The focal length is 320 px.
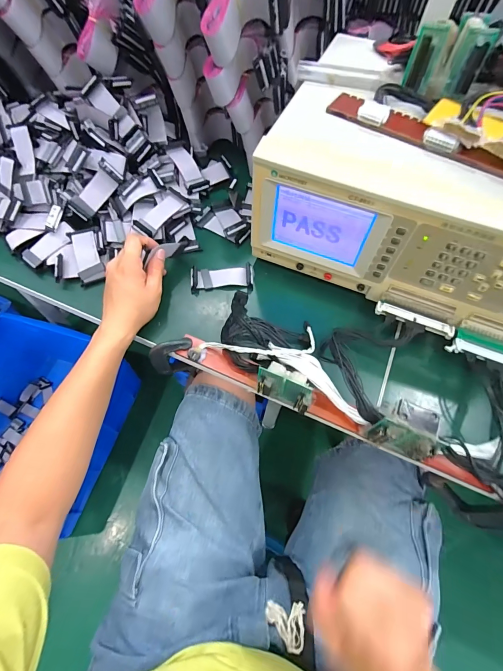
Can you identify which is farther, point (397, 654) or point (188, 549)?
point (188, 549)

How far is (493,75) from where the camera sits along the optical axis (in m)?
0.41

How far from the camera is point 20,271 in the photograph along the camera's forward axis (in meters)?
0.51

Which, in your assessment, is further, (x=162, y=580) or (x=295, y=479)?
(x=295, y=479)

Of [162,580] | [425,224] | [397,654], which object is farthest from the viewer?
[162,580]

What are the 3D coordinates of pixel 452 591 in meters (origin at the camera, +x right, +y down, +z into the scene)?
(0.633, 0.806, 1.021)

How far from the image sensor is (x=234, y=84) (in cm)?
47.0

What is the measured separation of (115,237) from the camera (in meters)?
0.52

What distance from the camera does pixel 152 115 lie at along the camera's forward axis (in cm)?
53.7

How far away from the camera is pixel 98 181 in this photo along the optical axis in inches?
20.13

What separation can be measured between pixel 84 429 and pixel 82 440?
0.043 ft

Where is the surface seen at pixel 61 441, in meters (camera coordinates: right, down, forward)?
(-0.218, 0.122, 0.372)

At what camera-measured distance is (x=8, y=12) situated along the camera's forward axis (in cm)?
48.1

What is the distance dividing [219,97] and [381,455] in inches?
23.06

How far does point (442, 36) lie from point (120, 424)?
3.913ft

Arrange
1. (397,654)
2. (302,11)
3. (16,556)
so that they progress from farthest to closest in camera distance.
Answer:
(302,11), (16,556), (397,654)

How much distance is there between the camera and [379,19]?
0.70m

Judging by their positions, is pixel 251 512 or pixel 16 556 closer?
pixel 16 556

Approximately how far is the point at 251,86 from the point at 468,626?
59.11 inches

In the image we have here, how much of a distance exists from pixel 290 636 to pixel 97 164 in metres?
0.68

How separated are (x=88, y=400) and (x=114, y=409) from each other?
0.73 m

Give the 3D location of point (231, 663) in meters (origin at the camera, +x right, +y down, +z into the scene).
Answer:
(-0.020, 0.322, 0.319)

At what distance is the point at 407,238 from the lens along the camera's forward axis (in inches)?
14.56
